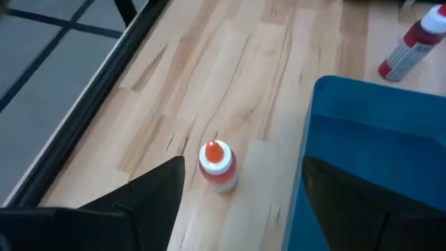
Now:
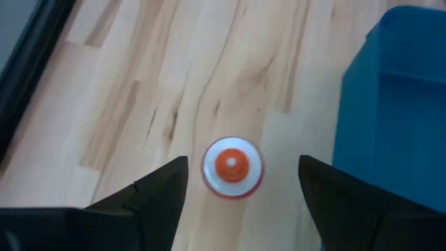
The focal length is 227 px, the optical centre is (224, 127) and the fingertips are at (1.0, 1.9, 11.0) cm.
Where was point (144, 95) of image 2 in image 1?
[166, 125]
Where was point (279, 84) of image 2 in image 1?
[260, 122]
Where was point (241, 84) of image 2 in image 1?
[234, 120]
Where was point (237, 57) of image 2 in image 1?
[233, 102]
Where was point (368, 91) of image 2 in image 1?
[308, 125]
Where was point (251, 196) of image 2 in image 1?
[236, 196]
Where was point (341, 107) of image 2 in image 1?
[302, 139]
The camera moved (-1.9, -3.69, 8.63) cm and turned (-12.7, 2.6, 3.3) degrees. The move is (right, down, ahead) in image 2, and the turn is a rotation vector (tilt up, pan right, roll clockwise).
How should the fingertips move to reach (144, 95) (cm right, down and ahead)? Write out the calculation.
In image 1: (166, 125)
Lens distortion: small
Corrected for the turn = (166, 125) rotated by (12.7, -2.6, -3.3) degrees = (152, 77)
Disparity in y = 77 - 95 = -18 px
Pixels from centre = 77 - 127 = -50 px
Depth = (focal length · move down - pixels from centre · move ahead) / disparity = (227 · (-3.69) - (-50) · 8.63) / (-18) = (-837.63 - (-431.5)) / (-18) = -406.13 / (-18) = 22.6 cm
Right of the camera = (x - centre x) · depth / focal length = (144 - 224) · 22.6 / 227 = -8.0 cm
Down from the camera = (y - centre y) · depth / focal length = (95 - 127) · 22.6 / 227 = -3.2 cm
From the fingertips = (right, down, depth) - fingertips = (-8.0, -3.2, 22.6) - (1.0, 1.9, 11.0) = (-9.0, -5.1, 11.6) cm
Between the fingers? no
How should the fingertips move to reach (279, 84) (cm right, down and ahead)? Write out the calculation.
In image 1: (260, 122)
Lens distortion: small
Corrected for the turn = (260, 122) rotated by (12.7, -2.6, -3.3) degrees = (249, 69)
Disparity in x = 249 - 279 = -30 px
Pixels from centre = 249 - 224 = 25 px
Depth = (focal length · move right - pixels from centre · move ahead) / disparity = (227 · (-1.9) - 25 · 8.63) / (-30) = (-431.3 - 215.75) / (-30) = -647.05 / (-30) = 21.6 cm
Right of the camera = (x - centre x) · depth / focal length = (279 - 224) · 21.6 / 227 = 5.2 cm
Down from the camera = (y - centre y) · depth / focal length = (84 - 127) · 21.6 / 227 = -4.1 cm
From the fingertips = (right, down, depth) - fingertips = (5.2, -4.1, 21.6) - (1.0, 1.9, 11.0) = (4.2, -6.0, 10.6) cm
Between the fingers? no
